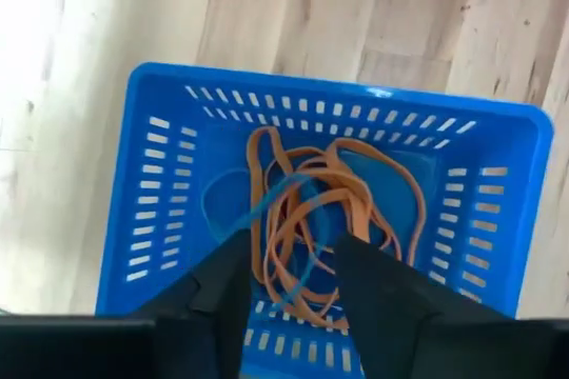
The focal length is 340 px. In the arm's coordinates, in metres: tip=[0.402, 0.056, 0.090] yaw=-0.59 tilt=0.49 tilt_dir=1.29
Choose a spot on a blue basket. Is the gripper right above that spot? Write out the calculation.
Blue basket: at (468, 142)
Where the gripper would land: (302, 244)
Error right in the picture ≈ 0.070 m
Error up in the picture ≈ 0.042 m
Picture right, in the arm's axes = (cos(yaw), sin(yaw)) = (cos(-0.59), sin(-0.59)) = (0.831, -0.556)
Picture up, in the arm's axes = (-sin(yaw), cos(yaw)) = (0.556, 0.831)
Move = error right · picture right + error up · picture up = 0.070 · (0.831, -0.556) + 0.042 · (0.556, 0.831) = (0.082, -0.004) m
Goal = tip + move = (0.402, 0.056) + (0.082, -0.004) = (0.484, 0.052) m
Distance to move = √(0.082² + (-0.004)²) = 0.082 m
Lined up (within 0.02 m)? 0.082 ≥ 0.02, so no
